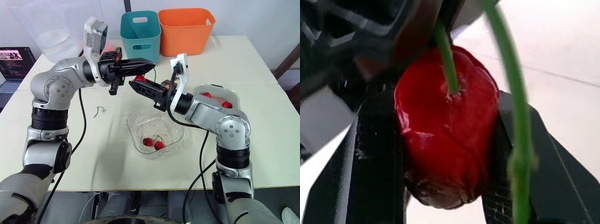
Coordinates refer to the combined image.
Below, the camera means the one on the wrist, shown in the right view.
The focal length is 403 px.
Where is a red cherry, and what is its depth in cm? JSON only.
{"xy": [446, 127], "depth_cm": 6.8}
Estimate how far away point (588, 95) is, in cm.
40.2
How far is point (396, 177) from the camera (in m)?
0.061
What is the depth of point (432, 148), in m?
0.067
